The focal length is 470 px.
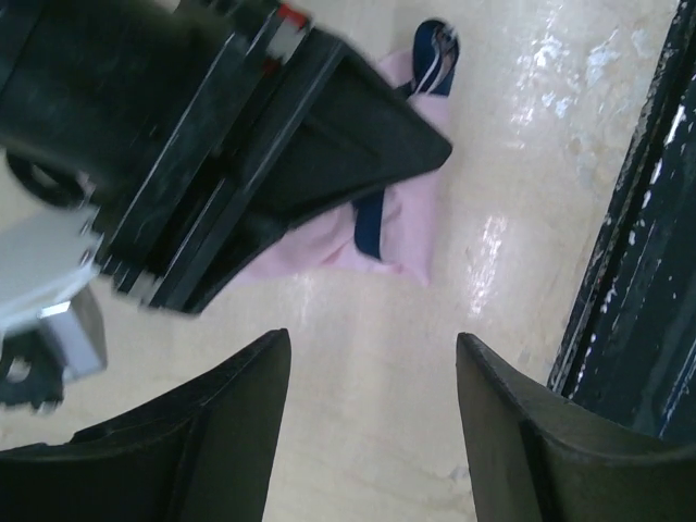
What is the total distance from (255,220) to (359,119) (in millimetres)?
48

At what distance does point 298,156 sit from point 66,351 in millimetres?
101

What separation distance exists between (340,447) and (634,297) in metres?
0.186

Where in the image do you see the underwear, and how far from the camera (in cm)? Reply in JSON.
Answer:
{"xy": [406, 218], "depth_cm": 22.2}

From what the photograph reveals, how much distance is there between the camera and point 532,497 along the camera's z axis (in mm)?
66

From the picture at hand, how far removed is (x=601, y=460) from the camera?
4.3cm

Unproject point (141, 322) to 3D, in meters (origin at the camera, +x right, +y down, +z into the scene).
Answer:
(-0.106, 0.032, 0.254)

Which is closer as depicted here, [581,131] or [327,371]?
[581,131]

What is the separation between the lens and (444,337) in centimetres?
25.2

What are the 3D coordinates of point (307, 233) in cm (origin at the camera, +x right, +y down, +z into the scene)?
(-1.9, -1.4, 23.5)

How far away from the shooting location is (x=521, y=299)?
244mm

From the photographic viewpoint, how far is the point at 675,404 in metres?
0.252

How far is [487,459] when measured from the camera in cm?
9.5

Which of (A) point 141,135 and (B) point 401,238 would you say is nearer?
(A) point 141,135

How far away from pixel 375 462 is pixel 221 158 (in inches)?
8.32

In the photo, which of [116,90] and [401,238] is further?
[401,238]

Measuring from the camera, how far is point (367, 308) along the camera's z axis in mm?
248

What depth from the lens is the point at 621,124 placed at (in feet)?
0.702
